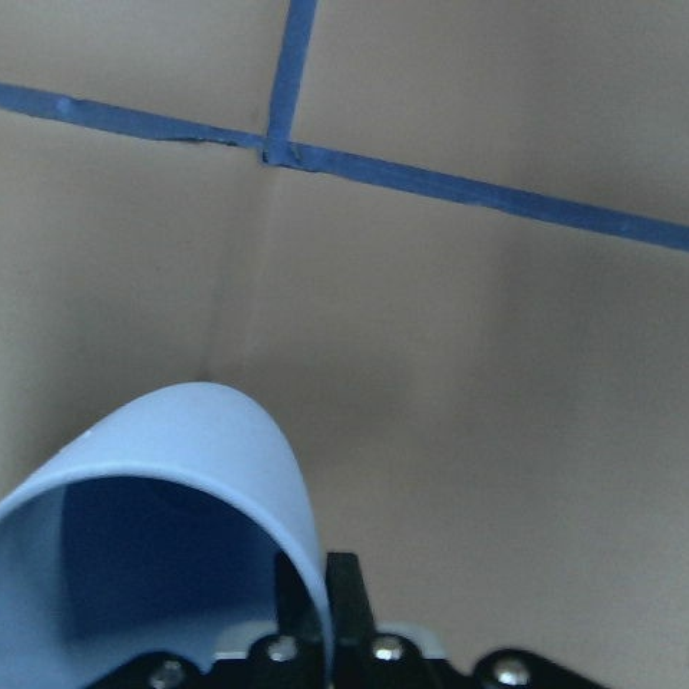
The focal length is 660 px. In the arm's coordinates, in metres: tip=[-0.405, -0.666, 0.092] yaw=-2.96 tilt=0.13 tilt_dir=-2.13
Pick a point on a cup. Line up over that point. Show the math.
Cup: pixel (139, 541)
Where the gripper would land: (284, 496)
Error right in the image ≈ -0.051 m
Error up in the image ≈ -0.005 m
Image right, in the arm's axes = (cos(yaw), sin(yaw)) = (cos(-2.96), sin(-2.96)) = (-0.984, -0.181)
Image up, in the arm's axes = (-sin(yaw), cos(yaw)) = (0.181, -0.984)
Move = error right × image right + error up × image up = -0.051 × (-0.984, -0.181) + (-0.005) × (0.181, -0.984) = (0.049, 0.014) m
Target = tip + move = (-0.405, -0.666) + (0.049, 0.014) = (-0.356, -0.652) m
Length of the move = √(0.049² + 0.014²) = 0.051 m
Lined up before moving (within 0.02 m)? 0.051 ≥ 0.02, so no
